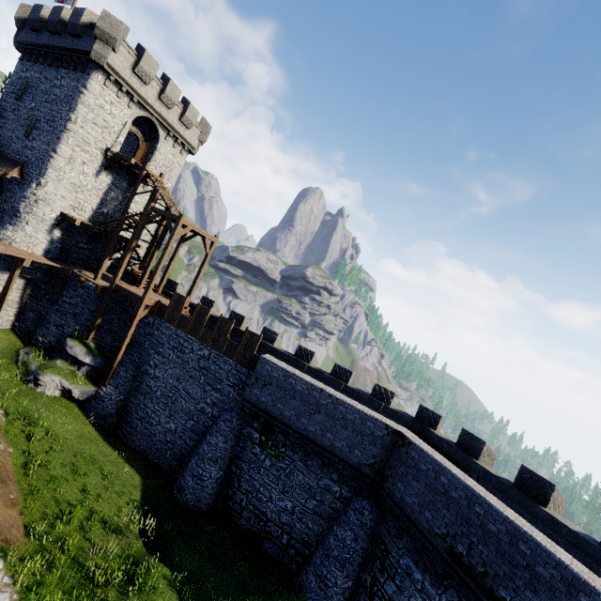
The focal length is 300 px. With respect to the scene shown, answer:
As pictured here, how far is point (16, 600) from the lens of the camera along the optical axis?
26.1 feet

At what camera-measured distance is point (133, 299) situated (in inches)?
782

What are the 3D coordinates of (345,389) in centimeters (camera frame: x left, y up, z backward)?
(-287, -571, -1934)

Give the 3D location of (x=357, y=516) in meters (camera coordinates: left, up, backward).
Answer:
(-2.63, -9.98, -13.92)

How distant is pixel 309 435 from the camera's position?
51.0 feet

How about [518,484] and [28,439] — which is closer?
[518,484]

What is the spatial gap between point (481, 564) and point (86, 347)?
23.1 meters

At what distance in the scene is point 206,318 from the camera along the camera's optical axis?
19.0m

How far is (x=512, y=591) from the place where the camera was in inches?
352

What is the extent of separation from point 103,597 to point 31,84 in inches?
1280

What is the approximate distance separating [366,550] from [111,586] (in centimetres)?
1028

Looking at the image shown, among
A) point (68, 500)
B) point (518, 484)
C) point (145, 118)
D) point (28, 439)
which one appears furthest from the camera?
point (145, 118)

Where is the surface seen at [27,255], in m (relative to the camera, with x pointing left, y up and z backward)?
(17.86, 2.92, -19.67)

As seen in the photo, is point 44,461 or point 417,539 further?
point 44,461

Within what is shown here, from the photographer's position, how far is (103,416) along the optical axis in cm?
1898

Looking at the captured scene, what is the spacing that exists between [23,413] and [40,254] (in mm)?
11821

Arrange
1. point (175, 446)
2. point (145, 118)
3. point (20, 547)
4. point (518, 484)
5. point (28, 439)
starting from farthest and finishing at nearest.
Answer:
1. point (145, 118)
2. point (175, 446)
3. point (28, 439)
4. point (518, 484)
5. point (20, 547)

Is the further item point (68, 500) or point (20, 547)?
point (68, 500)

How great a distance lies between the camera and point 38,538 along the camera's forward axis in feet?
33.7

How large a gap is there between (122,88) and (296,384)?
2495cm

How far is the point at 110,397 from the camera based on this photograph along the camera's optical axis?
19.2 meters

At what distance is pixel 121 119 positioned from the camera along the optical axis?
23.5 m

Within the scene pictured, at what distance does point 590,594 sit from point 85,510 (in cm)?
1710
